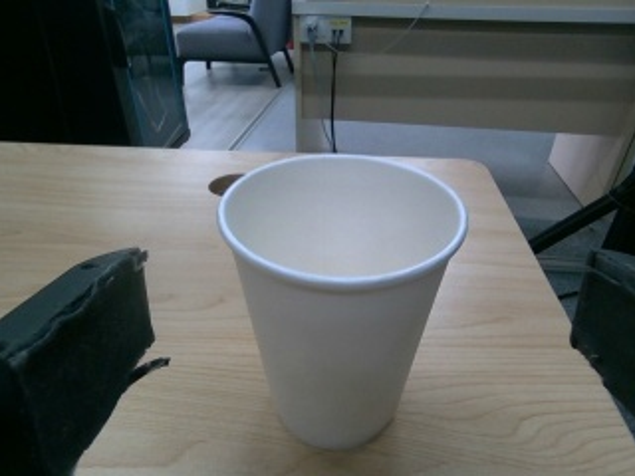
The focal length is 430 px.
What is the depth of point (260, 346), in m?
0.171
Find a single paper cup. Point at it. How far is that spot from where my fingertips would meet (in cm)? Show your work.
Where the fingertips would meet: pixel (358, 262), depth ≈ 11.2 cm
Single paper cup: pixel (342, 298), depth ≈ 12.5 cm
Ahead = object depth − fingertip depth = 12.5 − 11.2 = 1.3 cm
Right of the fingertips ≈ -0.4 cm
Down from the fingertips ≈ 1.1 cm
Total distance = √(ahead² + right² + down²) = √(1.3² + (-0.4)² + 1.1²) = 1.7 cm
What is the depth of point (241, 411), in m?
0.208
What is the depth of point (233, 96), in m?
2.998
